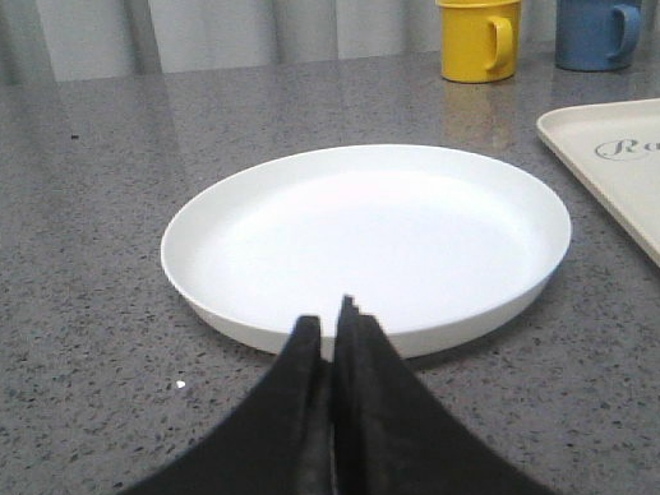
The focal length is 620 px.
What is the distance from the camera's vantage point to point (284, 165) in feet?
1.21

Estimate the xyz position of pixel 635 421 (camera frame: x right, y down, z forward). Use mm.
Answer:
(92, 53, 193)

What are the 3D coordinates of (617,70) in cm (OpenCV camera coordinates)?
(25.3, -15.6, 54.4)

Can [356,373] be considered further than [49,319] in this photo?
No

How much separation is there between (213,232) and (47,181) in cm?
17.1

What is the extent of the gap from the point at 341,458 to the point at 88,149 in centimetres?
43.5

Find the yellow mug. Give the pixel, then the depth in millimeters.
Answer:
[481, 35], 526 millimeters

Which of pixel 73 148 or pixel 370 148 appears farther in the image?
pixel 73 148

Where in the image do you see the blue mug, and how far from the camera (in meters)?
(599, 24), 0.527 meters

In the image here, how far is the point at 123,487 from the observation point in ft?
0.62

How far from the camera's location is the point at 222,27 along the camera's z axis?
0.67 meters

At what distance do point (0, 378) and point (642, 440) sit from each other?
223 mm

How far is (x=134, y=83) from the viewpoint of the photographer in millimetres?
667

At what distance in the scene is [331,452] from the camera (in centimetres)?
9.1

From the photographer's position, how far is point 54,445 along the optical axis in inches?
8.20

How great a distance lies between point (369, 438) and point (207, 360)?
170 mm

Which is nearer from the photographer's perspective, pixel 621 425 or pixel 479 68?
pixel 621 425

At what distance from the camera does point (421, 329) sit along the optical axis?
214 millimetres

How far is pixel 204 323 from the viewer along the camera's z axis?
26.2 centimetres
